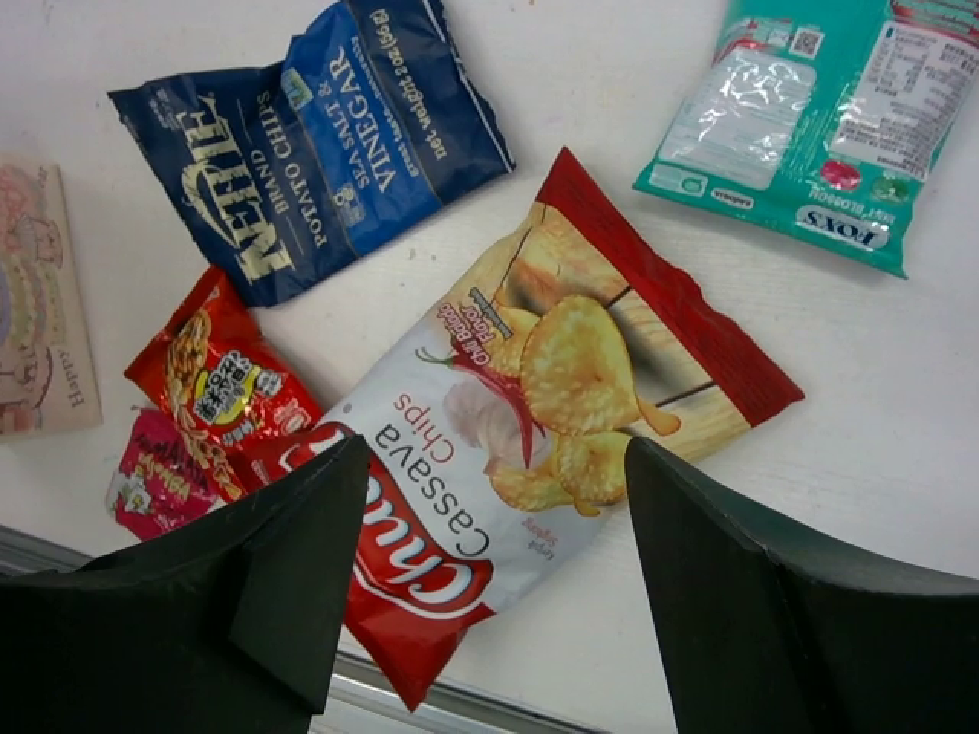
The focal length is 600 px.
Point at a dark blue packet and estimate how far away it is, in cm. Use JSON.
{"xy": [294, 164], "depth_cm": 38.9}
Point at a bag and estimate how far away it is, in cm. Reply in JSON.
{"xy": [811, 136], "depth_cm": 29.0}
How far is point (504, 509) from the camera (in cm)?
31.4
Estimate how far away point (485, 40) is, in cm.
36.2
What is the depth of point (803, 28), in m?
0.287
